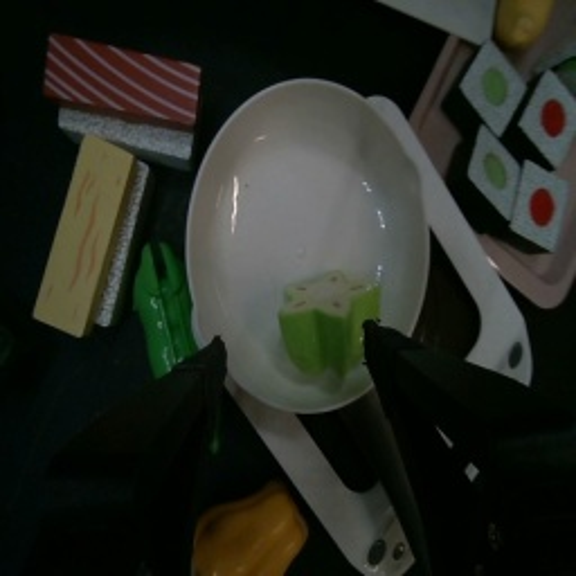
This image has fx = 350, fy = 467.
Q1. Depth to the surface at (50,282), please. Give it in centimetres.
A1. About 17.0cm.

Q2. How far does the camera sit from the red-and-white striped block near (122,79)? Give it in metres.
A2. About 0.179m.

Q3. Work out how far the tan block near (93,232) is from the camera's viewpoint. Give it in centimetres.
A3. About 17.3cm.

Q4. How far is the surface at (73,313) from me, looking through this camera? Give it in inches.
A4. About 6.7in.

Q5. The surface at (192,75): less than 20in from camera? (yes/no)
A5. Yes.

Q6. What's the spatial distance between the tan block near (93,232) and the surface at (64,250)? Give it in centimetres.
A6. About 1.5cm.

